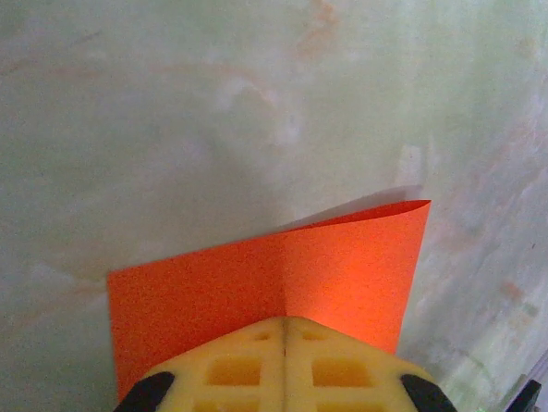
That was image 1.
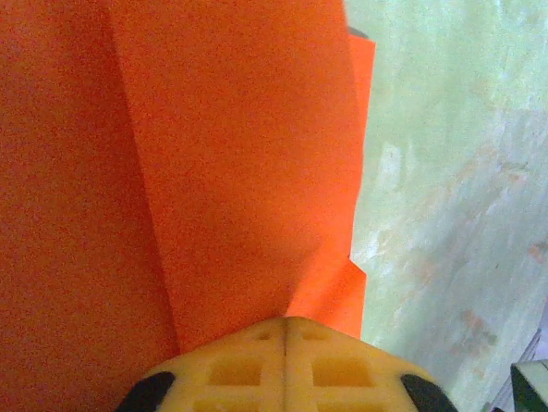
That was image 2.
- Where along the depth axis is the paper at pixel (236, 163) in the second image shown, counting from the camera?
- It's 2.7 inches away.
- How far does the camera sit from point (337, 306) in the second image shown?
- About 4.2 inches from the camera.
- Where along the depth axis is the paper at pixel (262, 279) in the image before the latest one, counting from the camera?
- Its depth is about 3.3 inches.
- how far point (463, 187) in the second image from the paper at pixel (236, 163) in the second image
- Roughly 5.2 inches.
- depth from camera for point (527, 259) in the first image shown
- It's 9.5 inches away.
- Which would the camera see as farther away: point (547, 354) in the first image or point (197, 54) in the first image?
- Point (547, 354) in the first image, I'd say.
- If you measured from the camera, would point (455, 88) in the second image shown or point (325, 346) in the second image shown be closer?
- It looks like point (325, 346) in the second image shown is nearer.
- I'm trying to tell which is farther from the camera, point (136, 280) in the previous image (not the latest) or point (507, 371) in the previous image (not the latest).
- Probably point (507, 371) in the previous image (not the latest).
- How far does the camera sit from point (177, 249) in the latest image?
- 2.6 inches.
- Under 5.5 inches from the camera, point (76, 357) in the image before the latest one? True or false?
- true
